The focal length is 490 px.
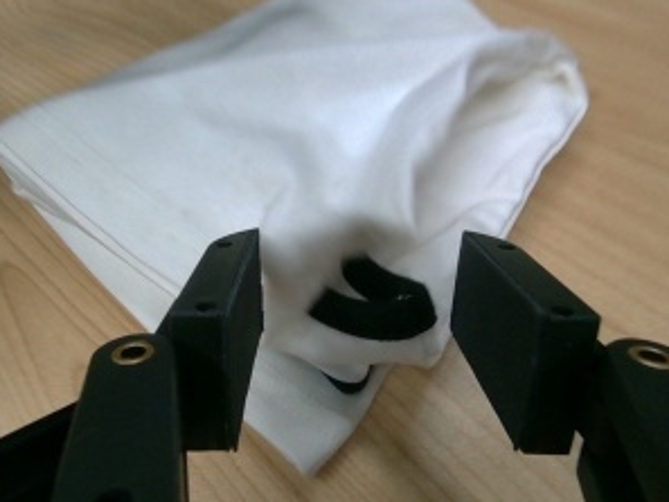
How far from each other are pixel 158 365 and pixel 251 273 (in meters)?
0.032

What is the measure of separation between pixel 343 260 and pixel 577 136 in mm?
123

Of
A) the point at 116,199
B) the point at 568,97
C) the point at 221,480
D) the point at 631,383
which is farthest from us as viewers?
the point at 568,97

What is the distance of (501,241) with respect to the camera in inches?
3.84

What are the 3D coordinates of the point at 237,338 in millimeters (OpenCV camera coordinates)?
(-16, 14, 79)

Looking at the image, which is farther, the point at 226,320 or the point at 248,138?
the point at 248,138

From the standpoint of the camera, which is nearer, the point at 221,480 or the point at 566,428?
the point at 566,428

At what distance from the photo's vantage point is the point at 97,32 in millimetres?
268

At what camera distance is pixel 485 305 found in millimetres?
91

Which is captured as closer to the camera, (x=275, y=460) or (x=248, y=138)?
(x=275, y=460)

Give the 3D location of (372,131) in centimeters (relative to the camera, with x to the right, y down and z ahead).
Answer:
(1.2, -3.8, 15.5)

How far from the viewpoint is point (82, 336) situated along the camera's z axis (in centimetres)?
15.9

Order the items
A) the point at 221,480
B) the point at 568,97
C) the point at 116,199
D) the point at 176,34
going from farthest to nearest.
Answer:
1. the point at 176,34
2. the point at 568,97
3. the point at 116,199
4. the point at 221,480

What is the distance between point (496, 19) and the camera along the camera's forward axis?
0.251 meters

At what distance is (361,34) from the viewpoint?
0.193 metres

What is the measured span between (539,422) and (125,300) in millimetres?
134

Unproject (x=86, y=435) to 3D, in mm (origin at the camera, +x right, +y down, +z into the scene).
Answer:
(-28, 21, 53)

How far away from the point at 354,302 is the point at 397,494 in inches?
2.02

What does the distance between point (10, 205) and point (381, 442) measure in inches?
6.86

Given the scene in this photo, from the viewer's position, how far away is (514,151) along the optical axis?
0.181 meters

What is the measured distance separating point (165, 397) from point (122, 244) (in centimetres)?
11.6

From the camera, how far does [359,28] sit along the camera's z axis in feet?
0.643

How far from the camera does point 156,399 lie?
0.194 feet
